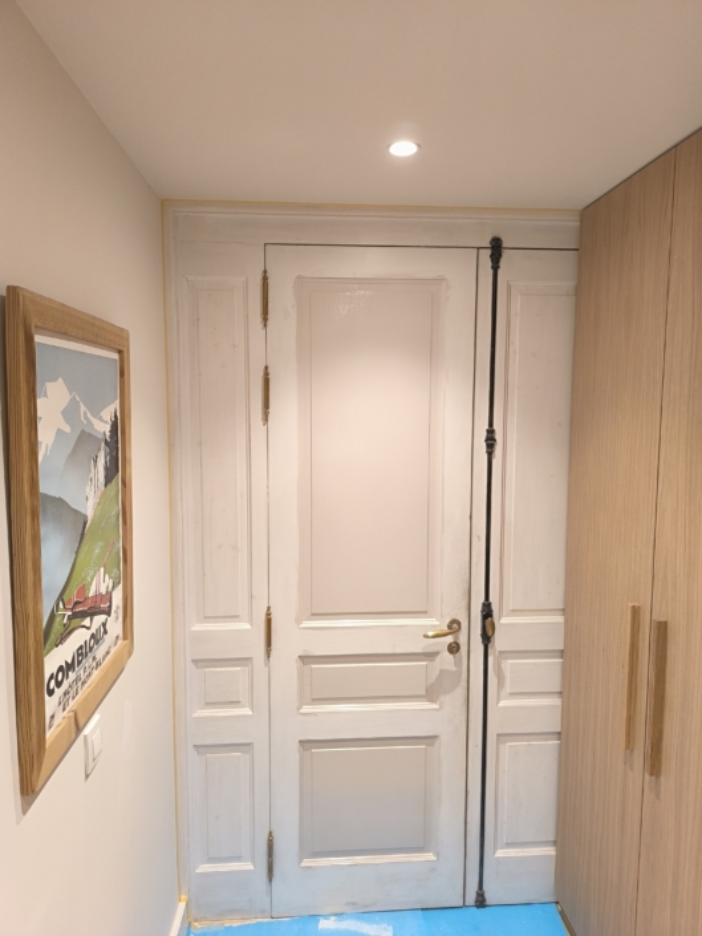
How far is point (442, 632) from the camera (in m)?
2.09
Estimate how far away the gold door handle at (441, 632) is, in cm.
211.5
